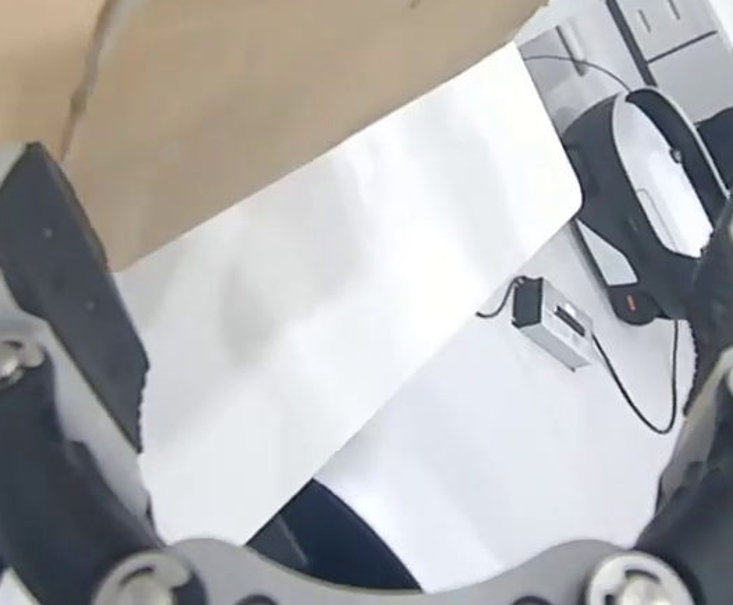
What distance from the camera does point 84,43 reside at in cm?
17.6

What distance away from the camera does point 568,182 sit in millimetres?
740

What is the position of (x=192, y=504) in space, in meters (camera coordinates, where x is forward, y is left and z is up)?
(0.362, 0.087, -0.100)

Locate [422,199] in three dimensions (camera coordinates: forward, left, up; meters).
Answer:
(0.545, -0.047, 0.085)

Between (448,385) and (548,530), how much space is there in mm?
424

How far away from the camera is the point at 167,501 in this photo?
1.158 feet

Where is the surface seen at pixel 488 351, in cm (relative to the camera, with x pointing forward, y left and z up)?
(161.6, -29.2, -11.1)

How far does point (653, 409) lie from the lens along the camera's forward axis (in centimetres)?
211.1

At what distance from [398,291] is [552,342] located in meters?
1.283

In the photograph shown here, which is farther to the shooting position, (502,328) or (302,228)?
(502,328)

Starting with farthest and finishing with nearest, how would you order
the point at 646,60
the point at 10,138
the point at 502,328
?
the point at 646,60 > the point at 502,328 > the point at 10,138

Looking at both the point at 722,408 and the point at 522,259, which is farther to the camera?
the point at 522,259

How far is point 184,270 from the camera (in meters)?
0.379

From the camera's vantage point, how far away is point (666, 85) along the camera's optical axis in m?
2.920

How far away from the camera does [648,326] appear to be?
2244 millimetres

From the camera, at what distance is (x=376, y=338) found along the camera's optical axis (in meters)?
0.479

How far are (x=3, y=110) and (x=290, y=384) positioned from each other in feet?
0.915

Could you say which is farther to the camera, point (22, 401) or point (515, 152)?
point (515, 152)

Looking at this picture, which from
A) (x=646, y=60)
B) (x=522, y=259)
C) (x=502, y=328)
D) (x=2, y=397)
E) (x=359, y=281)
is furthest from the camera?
(x=646, y=60)

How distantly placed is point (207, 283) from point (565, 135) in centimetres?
188.5

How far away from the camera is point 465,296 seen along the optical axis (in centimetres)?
56.0

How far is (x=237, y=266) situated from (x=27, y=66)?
0.243 metres

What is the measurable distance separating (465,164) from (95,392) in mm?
547
